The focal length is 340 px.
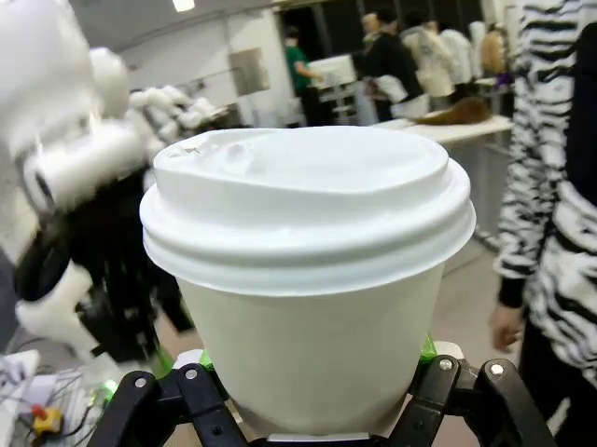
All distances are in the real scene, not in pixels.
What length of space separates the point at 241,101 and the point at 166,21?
79.42 inches

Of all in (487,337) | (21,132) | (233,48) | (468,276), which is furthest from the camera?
(233,48)

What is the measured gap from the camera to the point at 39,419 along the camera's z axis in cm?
62.5

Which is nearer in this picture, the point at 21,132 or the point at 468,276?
the point at 21,132

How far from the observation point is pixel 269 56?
5.576m

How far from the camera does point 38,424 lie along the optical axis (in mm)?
615

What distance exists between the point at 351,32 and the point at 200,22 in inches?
110.11

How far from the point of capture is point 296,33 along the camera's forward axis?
377.4 cm

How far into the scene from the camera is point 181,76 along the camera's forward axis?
17.616 feet

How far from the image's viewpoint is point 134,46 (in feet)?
16.152

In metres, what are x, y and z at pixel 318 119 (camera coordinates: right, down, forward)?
(0.251, -1.423, 4.191)

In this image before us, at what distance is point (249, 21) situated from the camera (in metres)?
5.246

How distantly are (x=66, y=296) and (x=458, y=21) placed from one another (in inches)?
302.45

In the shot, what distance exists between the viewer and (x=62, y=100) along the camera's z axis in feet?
0.605

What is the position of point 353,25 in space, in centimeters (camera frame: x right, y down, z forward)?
(102.5, -389.2, 557.1)

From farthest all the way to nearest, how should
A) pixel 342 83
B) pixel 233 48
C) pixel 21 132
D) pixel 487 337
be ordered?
pixel 233 48 > pixel 342 83 > pixel 487 337 > pixel 21 132

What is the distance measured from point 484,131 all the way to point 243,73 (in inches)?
198.42

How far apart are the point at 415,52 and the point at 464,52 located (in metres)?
1.172

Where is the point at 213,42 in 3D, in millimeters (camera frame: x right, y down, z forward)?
(-1521, -3345, 5255)

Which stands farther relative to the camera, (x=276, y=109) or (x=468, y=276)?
(x=276, y=109)

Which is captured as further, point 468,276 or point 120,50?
point 120,50

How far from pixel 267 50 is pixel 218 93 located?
3.859 ft

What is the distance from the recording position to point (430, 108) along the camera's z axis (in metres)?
2.962
